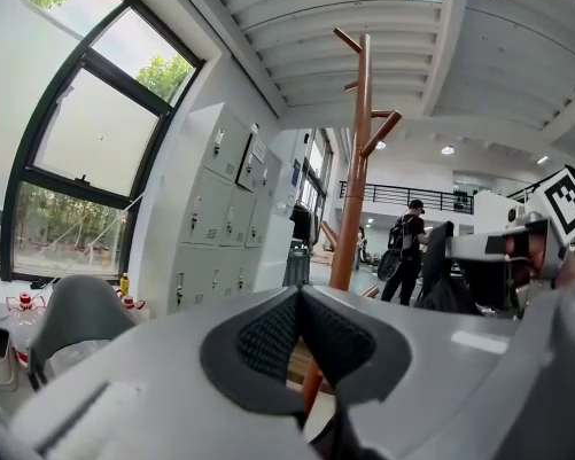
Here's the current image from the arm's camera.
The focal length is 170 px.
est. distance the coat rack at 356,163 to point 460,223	7.8 metres
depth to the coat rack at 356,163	0.3 metres
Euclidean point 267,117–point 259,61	0.7 metres
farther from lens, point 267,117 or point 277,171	Point 267,117
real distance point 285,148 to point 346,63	1.6 metres
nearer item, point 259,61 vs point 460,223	Point 259,61
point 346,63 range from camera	1.2 metres
